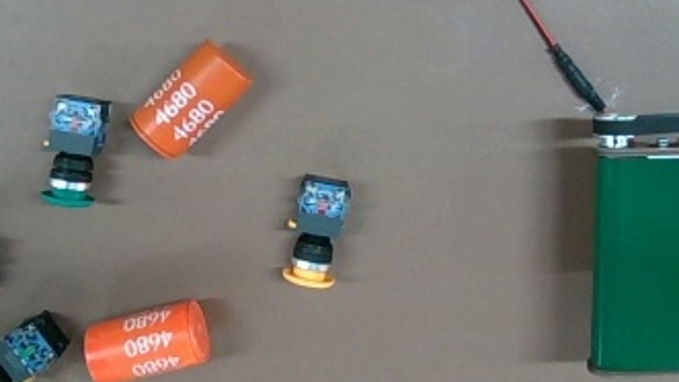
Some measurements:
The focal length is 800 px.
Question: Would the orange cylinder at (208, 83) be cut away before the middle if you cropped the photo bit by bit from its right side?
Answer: No

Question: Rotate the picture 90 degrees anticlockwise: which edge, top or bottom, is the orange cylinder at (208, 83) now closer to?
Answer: Bottom

